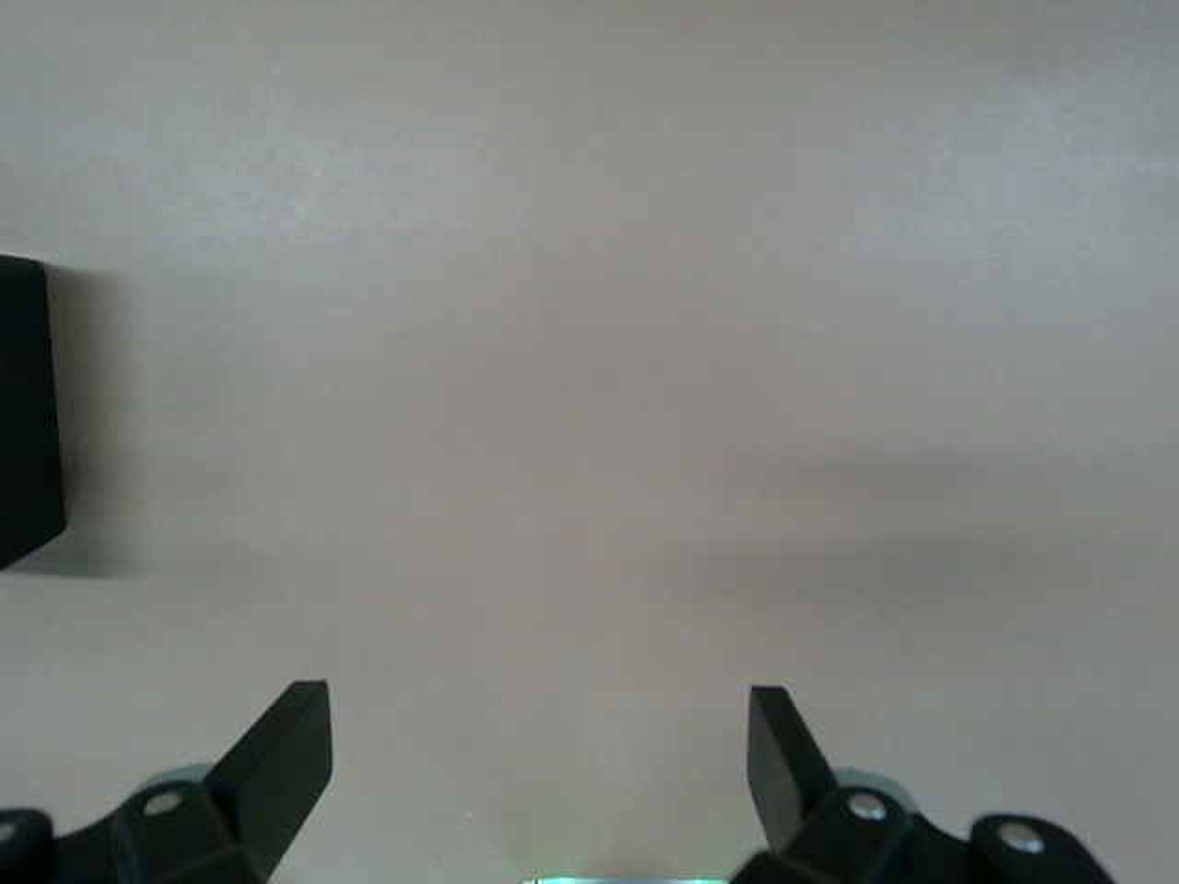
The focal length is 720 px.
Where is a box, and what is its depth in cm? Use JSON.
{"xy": [21, 417], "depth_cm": 50.9}
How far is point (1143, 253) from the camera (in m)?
0.543
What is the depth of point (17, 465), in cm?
50.6
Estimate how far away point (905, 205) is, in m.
0.533
